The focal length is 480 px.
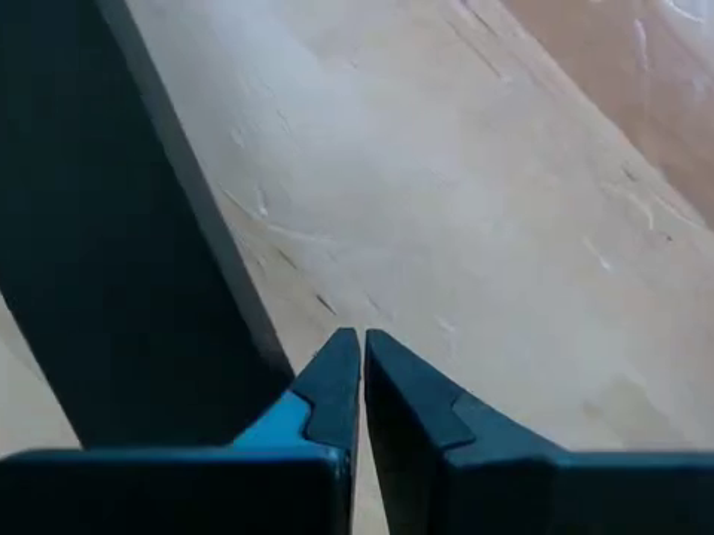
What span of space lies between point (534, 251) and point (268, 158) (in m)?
0.081

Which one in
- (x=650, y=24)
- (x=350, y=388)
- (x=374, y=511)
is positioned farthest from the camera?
(x=374, y=511)

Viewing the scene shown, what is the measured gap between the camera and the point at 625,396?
150 mm

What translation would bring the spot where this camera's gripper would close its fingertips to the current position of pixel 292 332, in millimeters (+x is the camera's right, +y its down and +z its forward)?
(-21, 1, 37)

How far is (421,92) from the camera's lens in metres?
0.135

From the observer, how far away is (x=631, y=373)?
0.488 feet

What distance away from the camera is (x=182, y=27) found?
0.434 feet

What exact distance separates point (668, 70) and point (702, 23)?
13 mm

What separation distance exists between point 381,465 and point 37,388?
0.127 m

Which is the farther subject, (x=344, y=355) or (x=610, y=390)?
(x=610, y=390)

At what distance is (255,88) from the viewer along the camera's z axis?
0.443 feet

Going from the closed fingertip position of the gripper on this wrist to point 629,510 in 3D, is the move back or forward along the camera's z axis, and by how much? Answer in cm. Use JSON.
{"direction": "back", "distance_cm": 7.3}

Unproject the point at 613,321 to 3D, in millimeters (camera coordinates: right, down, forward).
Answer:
(74, 16, 146)

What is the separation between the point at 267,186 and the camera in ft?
0.458

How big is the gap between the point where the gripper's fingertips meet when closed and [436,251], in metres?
0.046

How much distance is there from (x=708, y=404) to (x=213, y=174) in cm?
16.1

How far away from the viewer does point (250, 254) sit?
0.469 ft

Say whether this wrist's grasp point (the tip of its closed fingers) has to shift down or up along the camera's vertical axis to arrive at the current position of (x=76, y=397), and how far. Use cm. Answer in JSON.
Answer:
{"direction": "down", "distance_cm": 2.4}

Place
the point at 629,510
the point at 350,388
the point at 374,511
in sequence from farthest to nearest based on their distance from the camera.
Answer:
the point at 374,511 > the point at 350,388 > the point at 629,510

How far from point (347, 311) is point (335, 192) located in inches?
1.40

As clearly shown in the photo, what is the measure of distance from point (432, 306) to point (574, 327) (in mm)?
42

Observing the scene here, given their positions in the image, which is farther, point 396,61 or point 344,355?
point 396,61

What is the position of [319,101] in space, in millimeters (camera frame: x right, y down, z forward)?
(-11, -47, 136)

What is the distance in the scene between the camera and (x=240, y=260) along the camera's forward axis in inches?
5.63

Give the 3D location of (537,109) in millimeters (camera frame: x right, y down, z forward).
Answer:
(49, -43, 136)

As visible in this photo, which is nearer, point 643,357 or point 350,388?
point 350,388

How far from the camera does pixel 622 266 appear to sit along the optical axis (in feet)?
0.471
